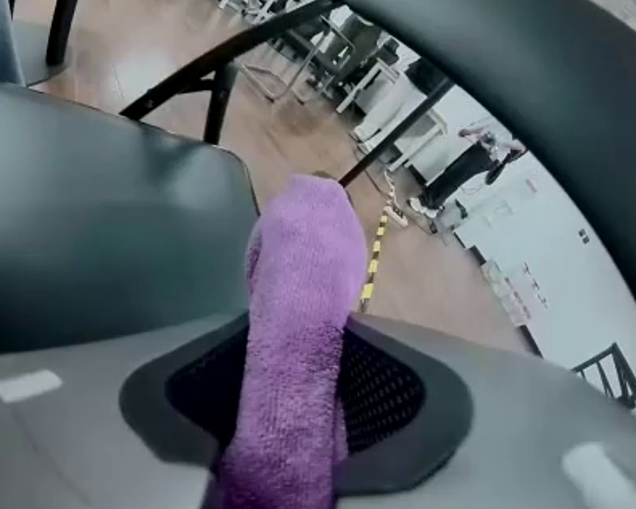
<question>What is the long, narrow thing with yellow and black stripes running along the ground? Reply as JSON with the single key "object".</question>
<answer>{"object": "striped tape"}</answer>
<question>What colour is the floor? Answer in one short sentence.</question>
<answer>The floor is light brown.</answer>
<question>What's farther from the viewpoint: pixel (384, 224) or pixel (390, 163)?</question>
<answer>The farther one is pixel (390, 163).</answer>
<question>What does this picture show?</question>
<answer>A tilted wrist-camera view shows a gripper with a fuzzy cloth in front of a dark chair, with a wooden-looking floor, people and furniture in the background.</answer>
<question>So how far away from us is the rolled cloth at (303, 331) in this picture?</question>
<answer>It's roughly 9 cm from the lens.</answer>
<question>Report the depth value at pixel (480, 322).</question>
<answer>I'd estimate 187 cm.</answer>
